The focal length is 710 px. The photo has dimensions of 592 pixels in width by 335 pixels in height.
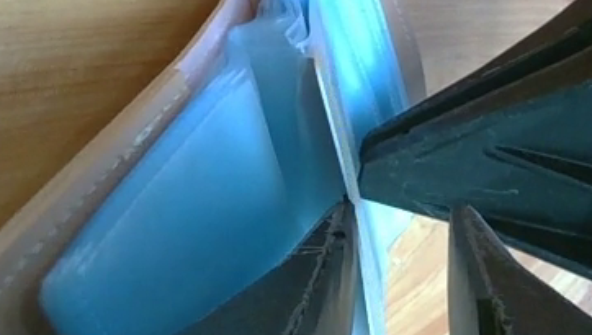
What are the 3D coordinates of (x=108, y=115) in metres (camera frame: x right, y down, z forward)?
(-0.036, -0.010, 0.144)

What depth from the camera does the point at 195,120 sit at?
5.65 inches

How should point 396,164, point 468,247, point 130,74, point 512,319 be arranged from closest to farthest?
1. point 512,319
2. point 468,247
3. point 130,74
4. point 396,164

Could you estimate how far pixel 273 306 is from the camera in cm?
9.2

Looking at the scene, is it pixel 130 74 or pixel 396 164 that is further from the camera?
pixel 396 164

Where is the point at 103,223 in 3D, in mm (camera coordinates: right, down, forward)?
(-33, 9, 130)

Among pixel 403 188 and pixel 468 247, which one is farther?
pixel 403 188

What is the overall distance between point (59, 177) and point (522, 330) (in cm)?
8.9

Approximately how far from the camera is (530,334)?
0.260 feet

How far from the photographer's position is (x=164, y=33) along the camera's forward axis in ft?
0.50

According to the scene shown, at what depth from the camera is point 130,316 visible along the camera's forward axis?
0.438ft

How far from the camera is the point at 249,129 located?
0.506ft

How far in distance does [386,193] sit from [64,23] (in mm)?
92

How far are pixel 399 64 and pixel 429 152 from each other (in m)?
0.05

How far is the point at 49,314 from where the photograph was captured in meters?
0.13

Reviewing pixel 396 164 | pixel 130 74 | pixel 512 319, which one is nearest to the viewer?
pixel 512 319

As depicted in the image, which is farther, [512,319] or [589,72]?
[589,72]

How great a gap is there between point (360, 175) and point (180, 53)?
0.199ft

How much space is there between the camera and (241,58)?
0.15 meters

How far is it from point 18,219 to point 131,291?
0.02m

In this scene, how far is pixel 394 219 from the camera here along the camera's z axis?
215 millimetres

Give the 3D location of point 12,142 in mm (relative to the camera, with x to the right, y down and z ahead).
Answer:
(-48, -4, 130)

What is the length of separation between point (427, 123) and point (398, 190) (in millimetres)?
20
